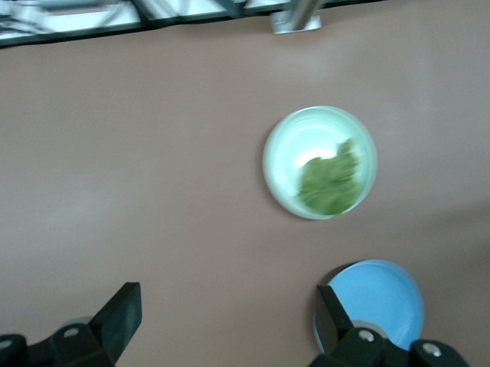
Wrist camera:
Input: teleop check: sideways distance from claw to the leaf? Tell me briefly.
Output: 15.7 cm to the right, approximately.
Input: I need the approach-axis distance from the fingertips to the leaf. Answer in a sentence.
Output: The leaf is 37.2 cm ahead.
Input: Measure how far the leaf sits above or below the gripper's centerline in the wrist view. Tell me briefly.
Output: Just 2.3 cm up.
